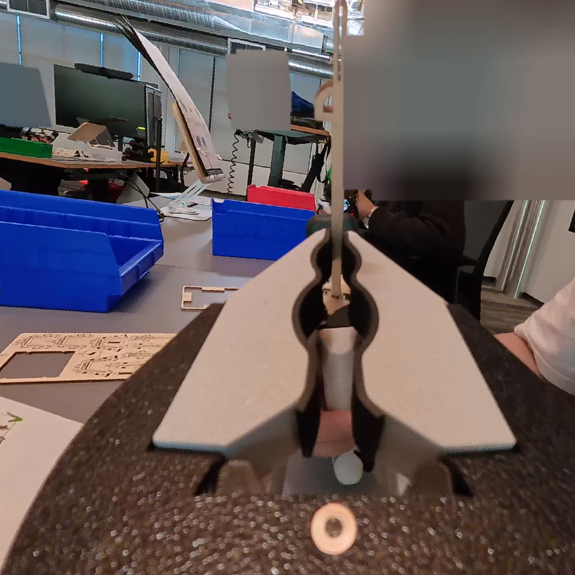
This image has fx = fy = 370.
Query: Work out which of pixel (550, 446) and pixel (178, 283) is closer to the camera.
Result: pixel (550, 446)
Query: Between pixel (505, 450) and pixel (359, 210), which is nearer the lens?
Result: pixel (505, 450)
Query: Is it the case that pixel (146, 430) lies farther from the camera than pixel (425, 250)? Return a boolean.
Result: false
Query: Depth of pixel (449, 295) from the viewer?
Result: 44.0 inches
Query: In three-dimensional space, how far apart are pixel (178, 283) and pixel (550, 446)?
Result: 24.0 inches
